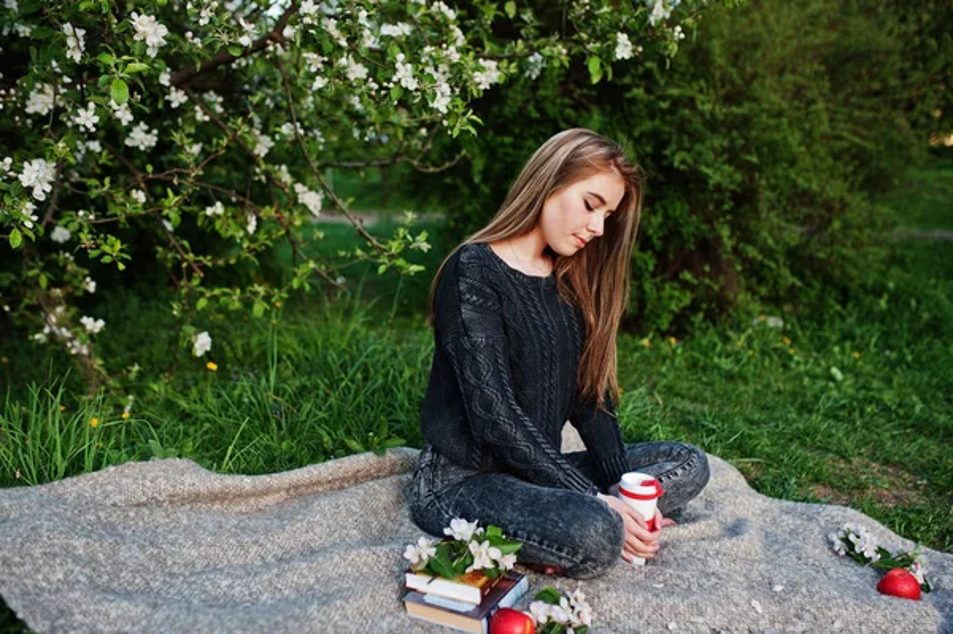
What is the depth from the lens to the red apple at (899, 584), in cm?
253.5
